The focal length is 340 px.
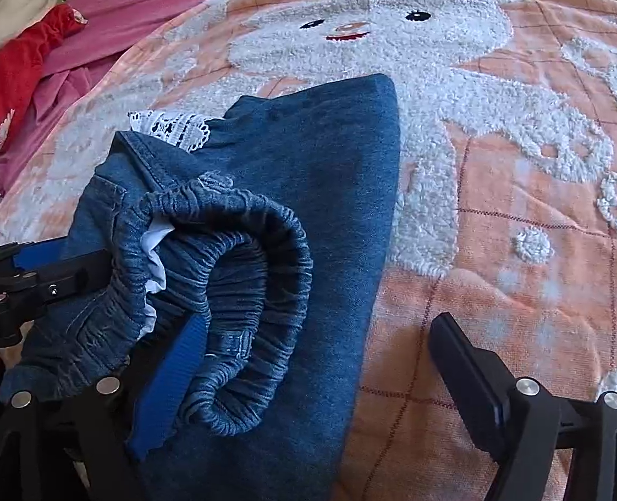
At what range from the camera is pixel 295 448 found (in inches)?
3.73

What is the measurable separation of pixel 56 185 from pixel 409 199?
15.29 inches

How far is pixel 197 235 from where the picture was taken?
0.343ft

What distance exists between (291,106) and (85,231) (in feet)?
0.434

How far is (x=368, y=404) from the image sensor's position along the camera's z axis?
4.24 inches

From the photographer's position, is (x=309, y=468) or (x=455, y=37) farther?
(x=455, y=37)

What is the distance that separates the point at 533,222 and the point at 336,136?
0.095m

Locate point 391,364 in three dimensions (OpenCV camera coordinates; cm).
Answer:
(2.9, 4.1, 11.3)

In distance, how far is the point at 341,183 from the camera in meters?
0.132

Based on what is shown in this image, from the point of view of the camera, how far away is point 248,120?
0.170 metres

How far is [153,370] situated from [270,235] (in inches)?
2.21

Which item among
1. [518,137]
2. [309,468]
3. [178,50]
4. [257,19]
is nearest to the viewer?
[309,468]

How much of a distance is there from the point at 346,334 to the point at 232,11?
552 millimetres

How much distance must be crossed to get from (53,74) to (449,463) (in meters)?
0.787

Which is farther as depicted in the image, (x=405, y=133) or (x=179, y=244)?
(x=405, y=133)

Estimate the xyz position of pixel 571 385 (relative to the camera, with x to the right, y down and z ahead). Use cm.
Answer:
(8.9, 4.8, 8.2)

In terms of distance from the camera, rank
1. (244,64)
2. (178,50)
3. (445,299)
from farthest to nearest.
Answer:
(178,50) → (244,64) → (445,299)

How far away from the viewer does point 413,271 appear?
128 mm

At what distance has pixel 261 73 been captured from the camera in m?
0.263

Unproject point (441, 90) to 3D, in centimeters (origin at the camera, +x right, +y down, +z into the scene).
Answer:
(8.4, -10.0, 18.4)

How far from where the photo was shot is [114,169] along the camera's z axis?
154 mm

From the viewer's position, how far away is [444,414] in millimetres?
96

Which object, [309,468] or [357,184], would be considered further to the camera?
[357,184]
